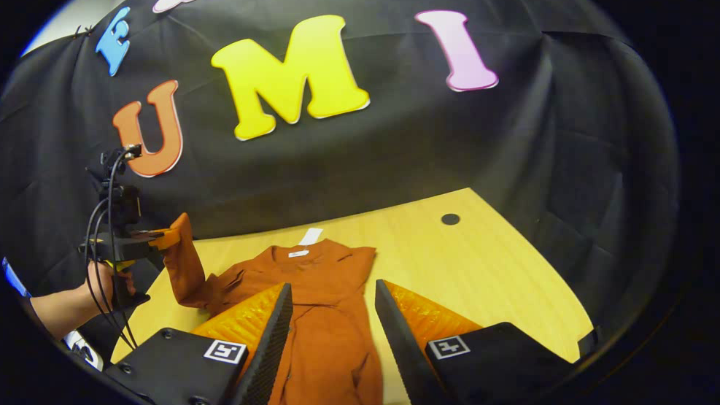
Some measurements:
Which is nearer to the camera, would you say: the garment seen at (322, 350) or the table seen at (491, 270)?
the garment
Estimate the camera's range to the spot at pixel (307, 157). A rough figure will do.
58 centimeters
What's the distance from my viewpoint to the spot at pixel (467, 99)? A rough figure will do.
55 centimeters
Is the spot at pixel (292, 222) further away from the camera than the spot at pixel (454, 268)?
yep
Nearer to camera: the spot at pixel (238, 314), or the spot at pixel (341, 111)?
the spot at pixel (238, 314)
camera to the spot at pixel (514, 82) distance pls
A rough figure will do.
52 centimeters
